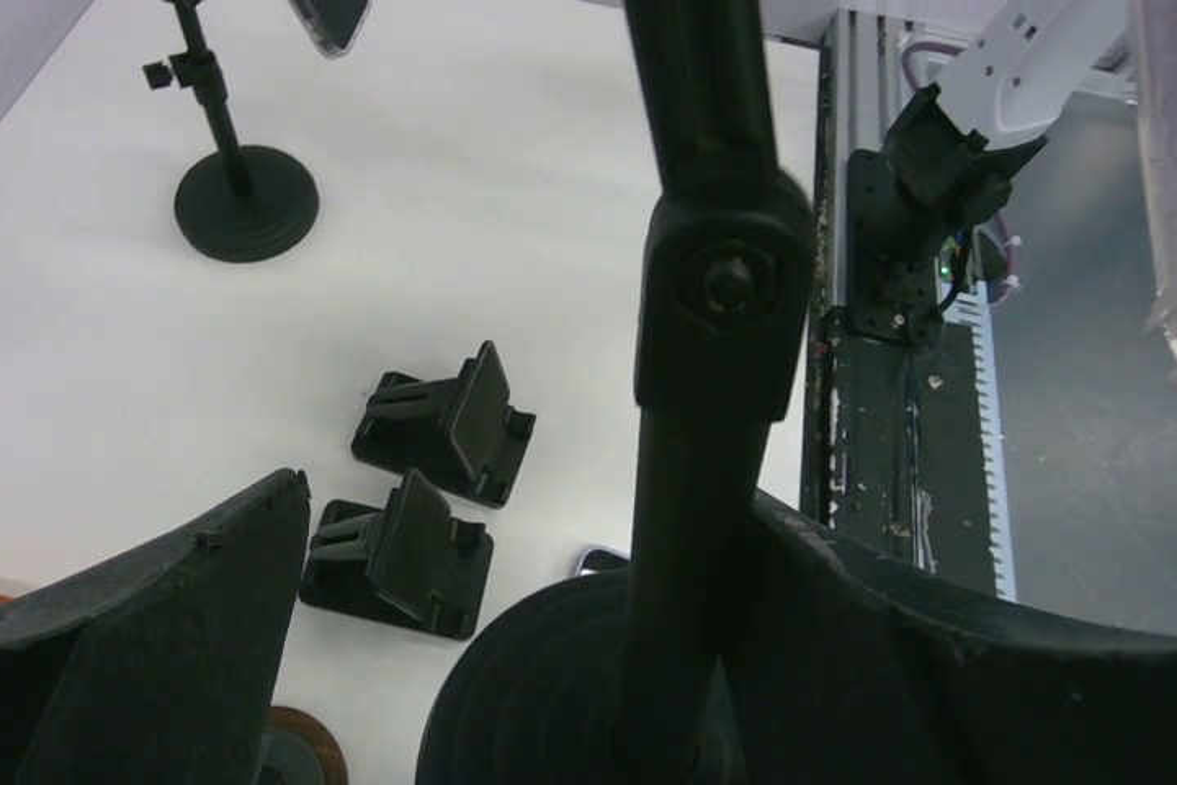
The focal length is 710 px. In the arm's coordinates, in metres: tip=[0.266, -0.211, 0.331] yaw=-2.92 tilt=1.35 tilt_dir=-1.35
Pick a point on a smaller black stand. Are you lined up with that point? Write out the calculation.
Smaller black stand: pixel (398, 563)
Where the gripper would land, going straight down: (500, 661)
Offset right in the image ≈ -0.052 m
Offset up in the image ≈ 0.037 m
Image right, in the arm's axes = (cos(yaw), sin(yaw)) = (cos(-2.92), sin(-2.92)) = (-0.976, -0.220)
Image up, in the arm's axes = (-sin(yaw), cos(yaw)) = (0.220, -0.976)
Move = offset right × image right + offset up × image up = -0.052 × (-0.976, -0.220) + 0.037 × (0.220, -0.976) = (0.059, -0.025) m
Target = tip + move = (0.266, -0.211) + (0.059, -0.025) = (0.325, -0.236) m
Distance to move = √(0.059² + (-0.025)²) = 0.064 m
Lined up (within 0.02 m)? 0.064 ≥ 0.02, so no
